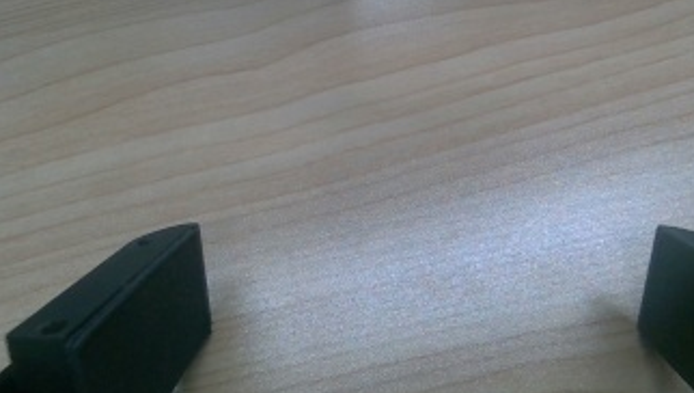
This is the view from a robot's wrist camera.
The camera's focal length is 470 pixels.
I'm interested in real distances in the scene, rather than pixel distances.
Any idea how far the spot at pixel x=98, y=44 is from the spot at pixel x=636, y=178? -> ~154 millimetres
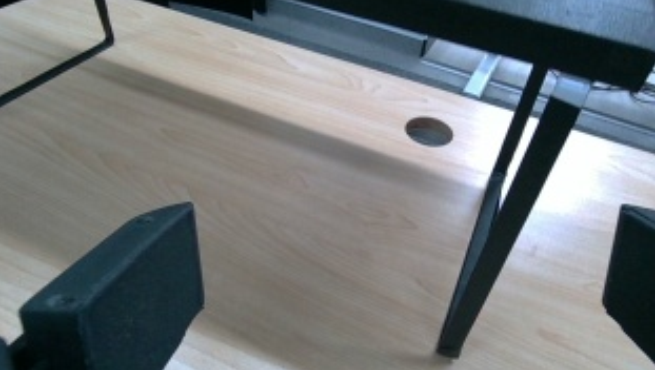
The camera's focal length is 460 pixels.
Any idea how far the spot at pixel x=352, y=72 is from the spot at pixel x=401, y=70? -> ~1319 millimetres
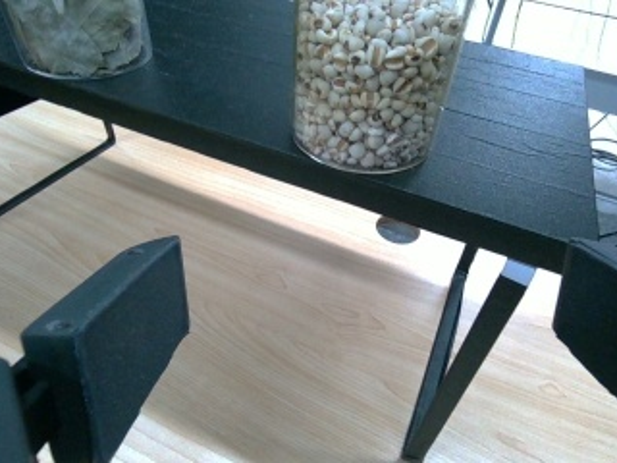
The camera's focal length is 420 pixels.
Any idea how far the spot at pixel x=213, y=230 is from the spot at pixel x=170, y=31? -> ~220 millimetres
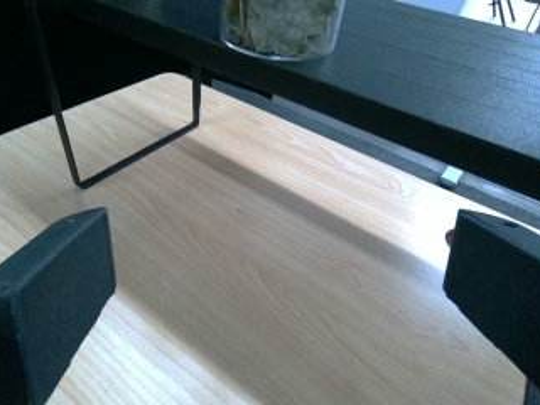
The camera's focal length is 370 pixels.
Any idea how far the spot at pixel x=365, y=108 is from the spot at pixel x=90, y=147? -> ~410 millimetres
